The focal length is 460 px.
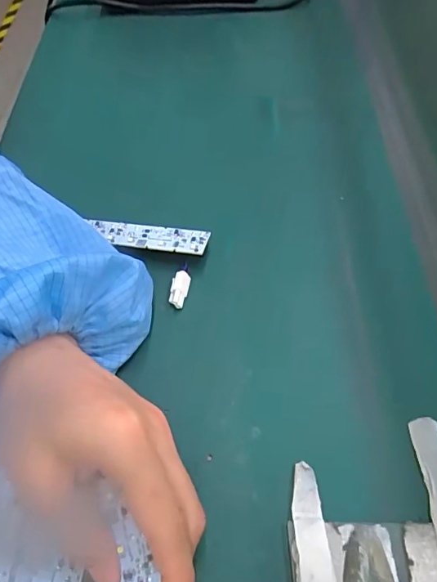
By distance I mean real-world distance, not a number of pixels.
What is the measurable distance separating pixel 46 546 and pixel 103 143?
0.48 m

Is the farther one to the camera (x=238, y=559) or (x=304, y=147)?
(x=304, y=147)

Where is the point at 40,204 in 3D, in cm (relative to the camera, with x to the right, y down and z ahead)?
(-11.7, -5.6, 29.8)

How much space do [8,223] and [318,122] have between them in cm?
31.2

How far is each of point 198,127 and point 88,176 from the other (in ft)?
0.56

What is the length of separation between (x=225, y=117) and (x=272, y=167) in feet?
0.24

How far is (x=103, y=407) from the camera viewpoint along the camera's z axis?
0.643ft

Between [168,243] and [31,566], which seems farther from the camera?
[168,243]

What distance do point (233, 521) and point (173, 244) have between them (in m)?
0.18

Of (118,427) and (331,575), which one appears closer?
(118,427)

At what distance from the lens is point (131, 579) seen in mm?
192

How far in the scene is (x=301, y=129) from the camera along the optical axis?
48.0cm

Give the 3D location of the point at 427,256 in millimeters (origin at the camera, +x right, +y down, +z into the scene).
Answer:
(160, -25, 375)

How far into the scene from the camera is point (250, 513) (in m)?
0.23

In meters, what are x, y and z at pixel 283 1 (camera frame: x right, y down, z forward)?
(0.071, -0.326, 0.562)

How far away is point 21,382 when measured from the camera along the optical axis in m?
0.21

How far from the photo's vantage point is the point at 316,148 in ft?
1.60

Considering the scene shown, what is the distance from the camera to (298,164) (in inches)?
19.83

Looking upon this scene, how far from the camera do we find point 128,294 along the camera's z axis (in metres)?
0.26

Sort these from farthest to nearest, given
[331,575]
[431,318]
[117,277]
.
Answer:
[431,318] > [117,277] > [331,575]

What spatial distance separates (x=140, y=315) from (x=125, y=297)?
1.7 centimetres

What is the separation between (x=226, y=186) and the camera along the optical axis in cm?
55.6

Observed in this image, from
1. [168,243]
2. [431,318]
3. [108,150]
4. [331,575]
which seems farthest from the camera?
[108,150]
